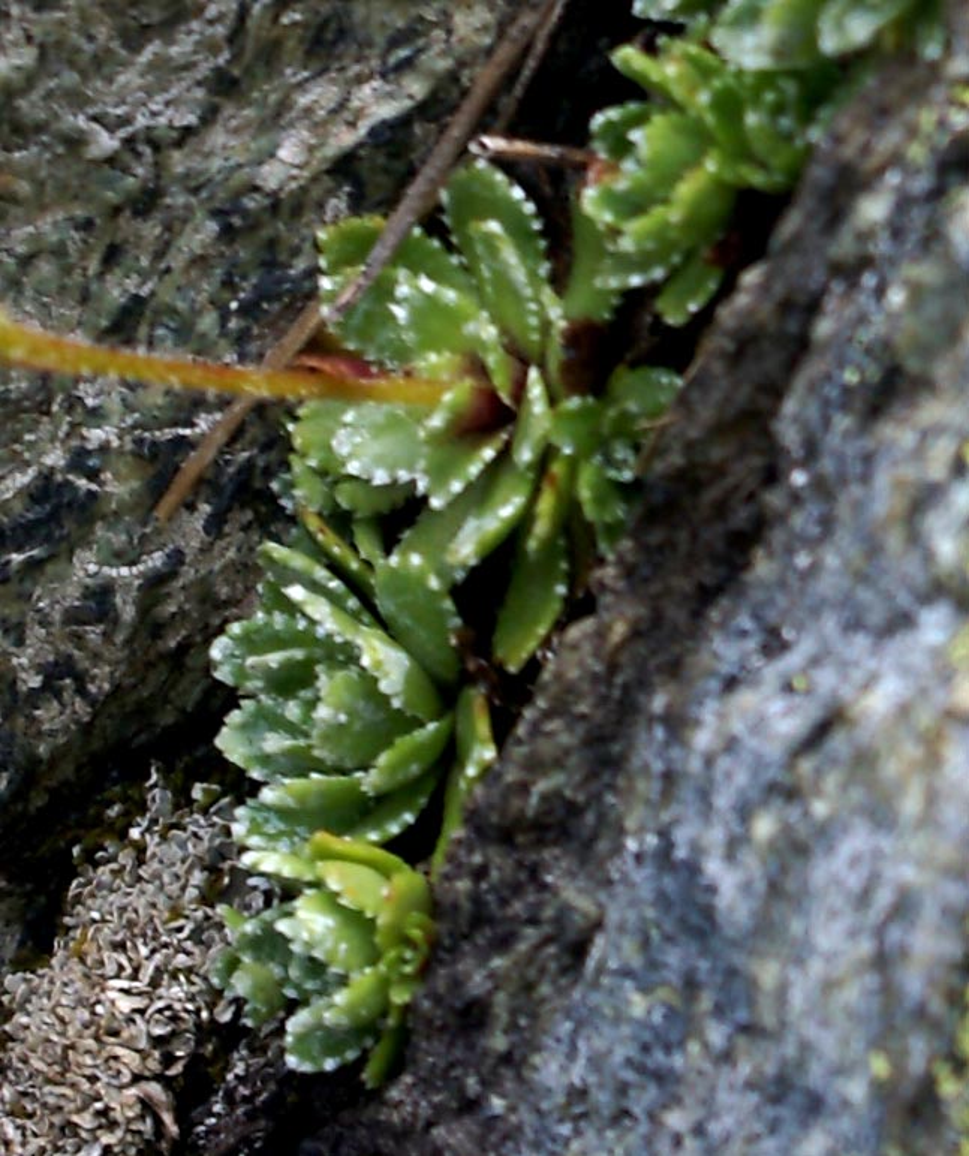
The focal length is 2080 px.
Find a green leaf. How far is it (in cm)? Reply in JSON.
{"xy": [466, 762], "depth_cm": 14.7}
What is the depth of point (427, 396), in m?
0.15
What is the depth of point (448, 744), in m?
0.15
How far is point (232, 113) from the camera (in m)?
0.16
